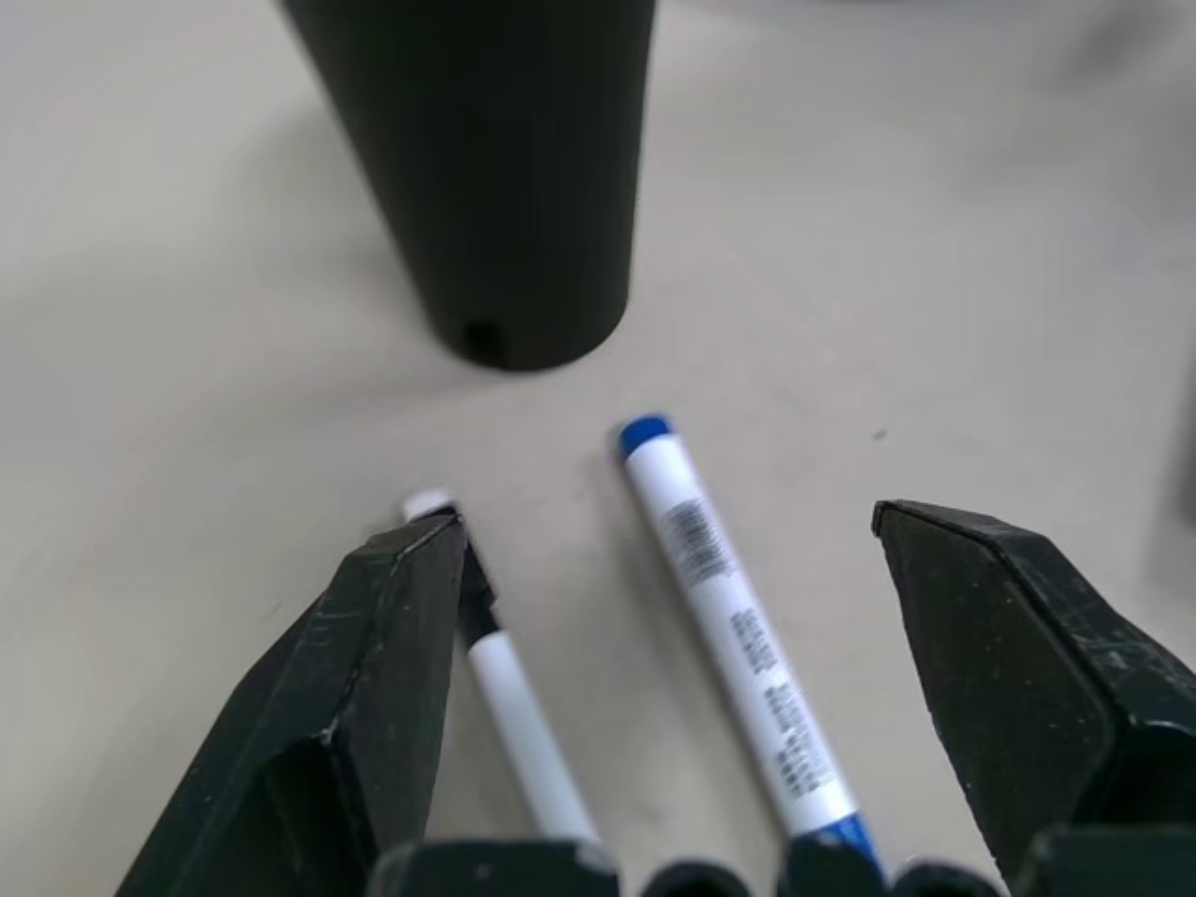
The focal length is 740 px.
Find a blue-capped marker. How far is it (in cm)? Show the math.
Location: (798, 770)
Edge pixels: (714, 659), (772, 632)
Size in the image = √((772 − 714)² + (659 − 632)²) = 64 px
Real size ≈ 1.4 cm
Distance = focal length × real size / size in the image = 740 × 1.4 / 64 = 16.2 cm
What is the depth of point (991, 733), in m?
0.076
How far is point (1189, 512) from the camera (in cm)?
18.2
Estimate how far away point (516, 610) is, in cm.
17.5
